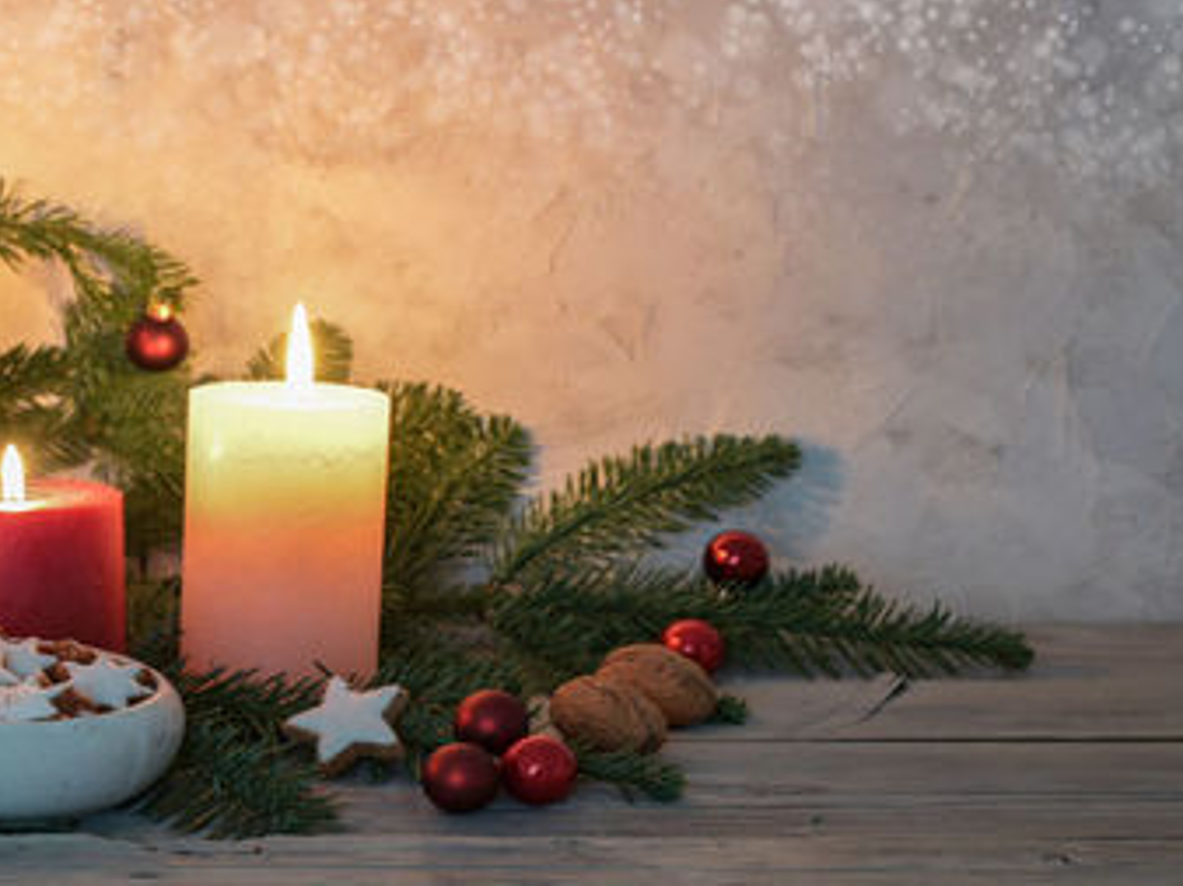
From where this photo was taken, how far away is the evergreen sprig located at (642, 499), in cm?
149
